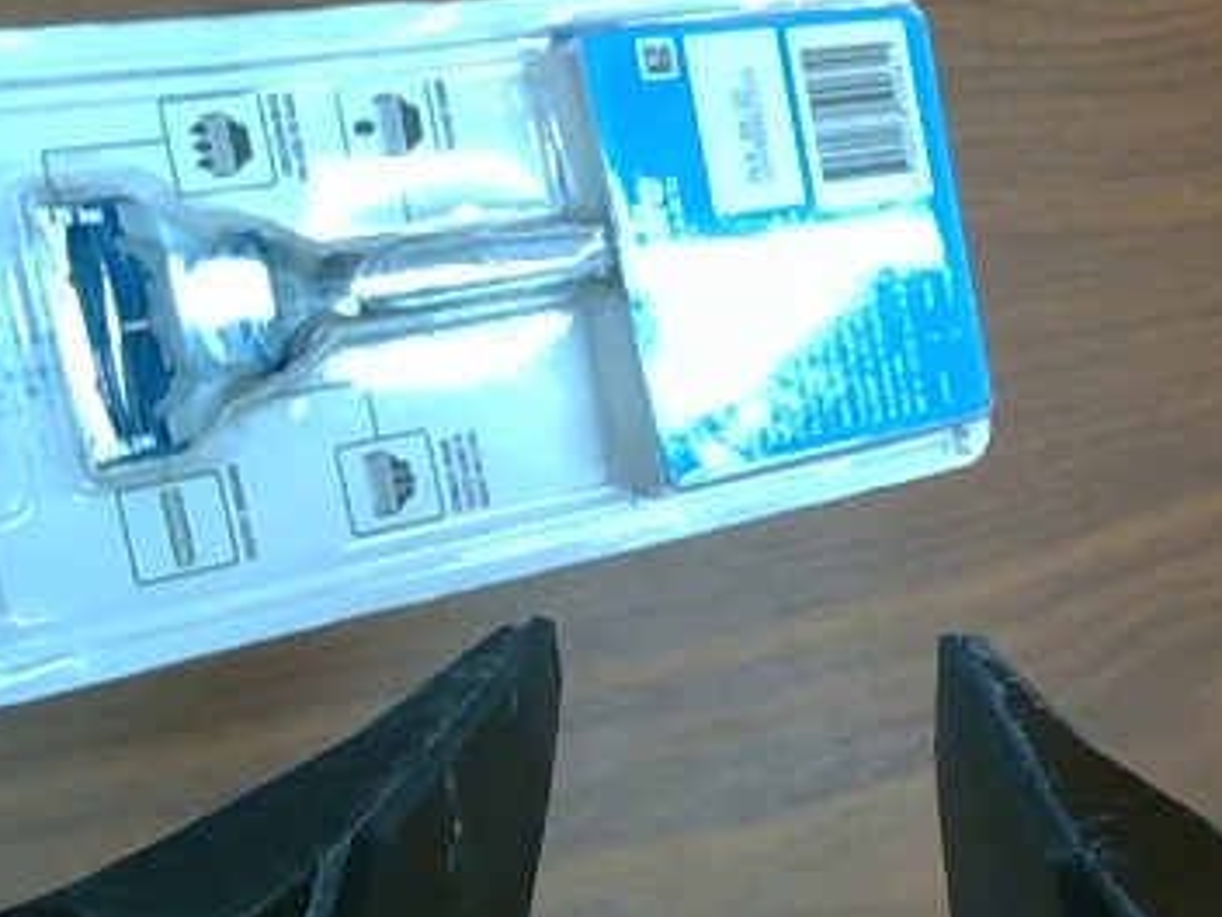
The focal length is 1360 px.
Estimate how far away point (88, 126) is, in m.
0.22
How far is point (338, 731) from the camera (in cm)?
23.5
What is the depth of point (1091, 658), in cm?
30.4
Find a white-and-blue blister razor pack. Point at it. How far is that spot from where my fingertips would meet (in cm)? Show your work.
Where the fingertips would meet: at (742, 662), depth ≈ 14.8 cm
White-and-blue blister razor pack: at (366, 307), depth ≈ 22.1 cm
Forward = object depth - fingertip depth = 22.1 - 14.8 = 7.3 cm
Right of the fingertips ≈ -6.6 cm
Down from the fingertips ≈ -4.6 cm
Straight-line distance = sqrt(forward^2 + right^2 + down^2) = sqrt(7.3^2 + (-6.6)^2 + (-4.6)^2) = 10.9 cm
